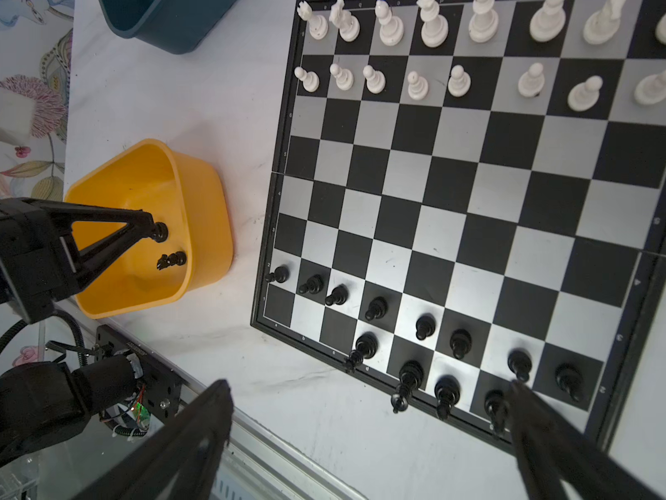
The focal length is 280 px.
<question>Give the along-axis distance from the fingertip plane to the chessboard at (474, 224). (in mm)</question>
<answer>about 133 mm</answer>
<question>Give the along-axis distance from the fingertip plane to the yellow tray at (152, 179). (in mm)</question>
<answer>about 307 mm</answer>
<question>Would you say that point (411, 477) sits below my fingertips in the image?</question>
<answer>yes</answer>
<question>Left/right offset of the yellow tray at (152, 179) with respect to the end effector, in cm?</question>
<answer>28.0 cm left</answer>
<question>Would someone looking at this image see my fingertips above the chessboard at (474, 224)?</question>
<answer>no</answer>
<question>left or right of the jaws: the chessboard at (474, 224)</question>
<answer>right</answer>
